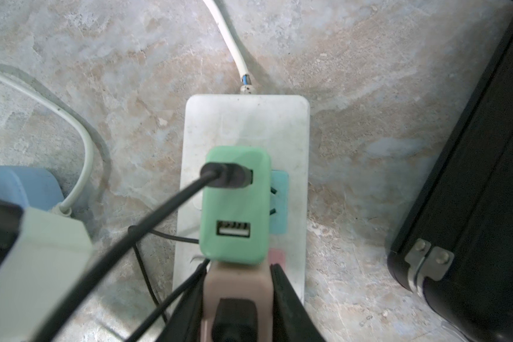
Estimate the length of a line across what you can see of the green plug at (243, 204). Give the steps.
True size: about 2.5 cm
Endpoints: (202, 203), (270, 206)
Size in pixels = sqrt((270 - 202)^2 + (206 - 203)^2) = 68 px
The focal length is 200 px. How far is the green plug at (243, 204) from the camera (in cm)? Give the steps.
Distance from the camera = focal length * true size / size in pixels = 200 * 2.5 / 68 = 7.4 cm
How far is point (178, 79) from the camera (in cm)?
16.0
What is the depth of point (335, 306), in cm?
13.5
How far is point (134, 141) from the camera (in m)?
0.16
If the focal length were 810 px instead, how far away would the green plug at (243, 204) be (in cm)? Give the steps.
Distance from the camera = focal length * true size / size in pixels = 810 * 2.5 / 68 = 29.8 cm
